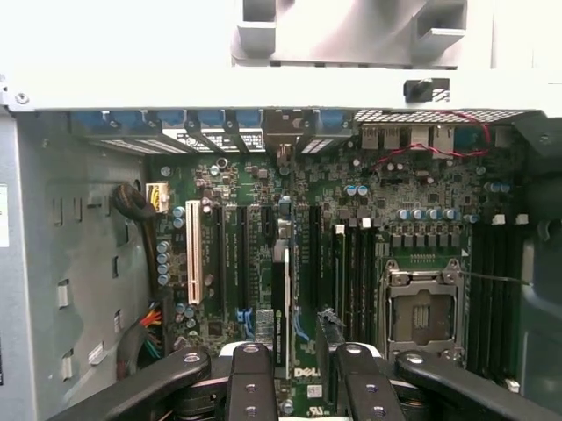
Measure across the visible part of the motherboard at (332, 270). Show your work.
Physical size ≈ 29.2 cm
Edge pixels: (173, 294), (504, 246)
Size in the image = √((504 − 173)² + (294 − 246)²) = 334 px
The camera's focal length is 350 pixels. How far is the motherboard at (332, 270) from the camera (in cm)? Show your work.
Depth = focal length × physical size ÷ size in the image = 350 × 29.2 ÷ 334 = 30.6 cm
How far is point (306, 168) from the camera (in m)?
0.295
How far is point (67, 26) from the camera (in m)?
0.296
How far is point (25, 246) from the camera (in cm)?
15.0
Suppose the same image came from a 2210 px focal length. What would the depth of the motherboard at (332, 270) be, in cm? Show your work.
Depth = focal length × physical size ÷ size in the image = 2210 × 29.2 ÷ 334 = 193.2 cm
